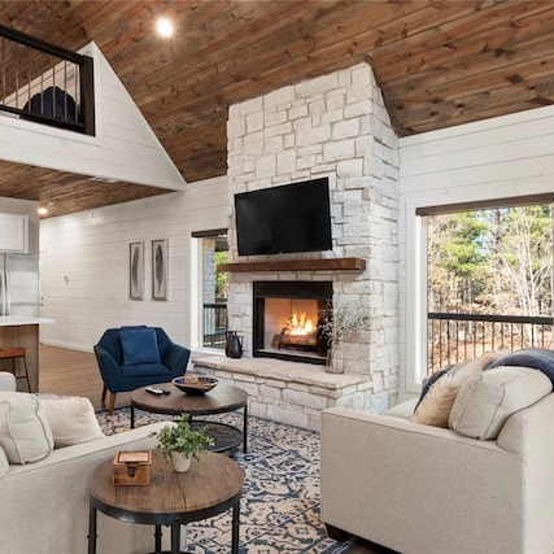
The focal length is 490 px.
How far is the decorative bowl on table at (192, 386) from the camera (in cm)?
369.9
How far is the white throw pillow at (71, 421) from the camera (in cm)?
212.3
